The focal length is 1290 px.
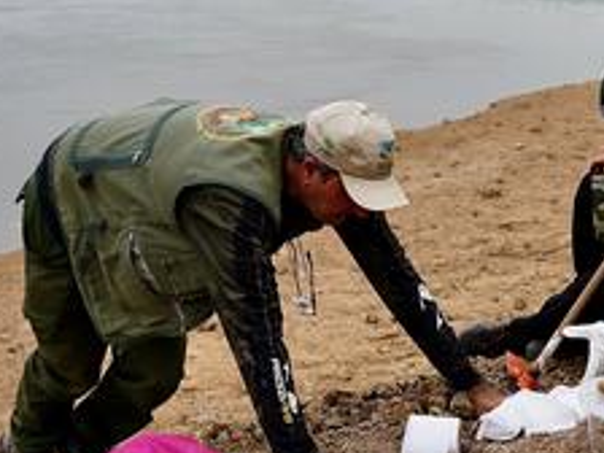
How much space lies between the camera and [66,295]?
415cm

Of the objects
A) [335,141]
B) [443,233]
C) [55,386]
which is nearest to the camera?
[335,141]

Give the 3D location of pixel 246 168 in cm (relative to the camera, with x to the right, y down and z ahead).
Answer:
(-14, -15, 344)

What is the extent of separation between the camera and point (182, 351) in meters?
4.13

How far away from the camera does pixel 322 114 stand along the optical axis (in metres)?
3.40

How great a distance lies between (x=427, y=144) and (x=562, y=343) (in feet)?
26.8

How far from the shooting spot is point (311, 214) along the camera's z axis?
3.58m

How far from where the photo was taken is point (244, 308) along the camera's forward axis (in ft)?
11.2

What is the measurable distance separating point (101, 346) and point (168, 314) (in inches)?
23.8

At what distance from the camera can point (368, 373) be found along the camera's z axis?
6.10 metres

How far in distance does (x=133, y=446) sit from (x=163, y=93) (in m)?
13.0

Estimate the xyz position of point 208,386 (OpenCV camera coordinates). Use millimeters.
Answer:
(-432, 760, 6261)

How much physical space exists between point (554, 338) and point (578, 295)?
32cm

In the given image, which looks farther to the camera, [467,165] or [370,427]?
[467,165]

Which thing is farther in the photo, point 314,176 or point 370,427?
point 370,427

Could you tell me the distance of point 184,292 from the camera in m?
3.69

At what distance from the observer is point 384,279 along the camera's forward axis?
3.89 metres

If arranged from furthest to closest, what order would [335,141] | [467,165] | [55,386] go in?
1. [467,165]
2. [55,386]
3. [335,141]

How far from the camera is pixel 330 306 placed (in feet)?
24.6

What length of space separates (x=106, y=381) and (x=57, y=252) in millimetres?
476

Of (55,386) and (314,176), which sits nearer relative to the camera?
(314,176)

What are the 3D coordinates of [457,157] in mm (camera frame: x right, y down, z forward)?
(1431, -634, 11781)

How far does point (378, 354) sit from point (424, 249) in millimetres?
2149
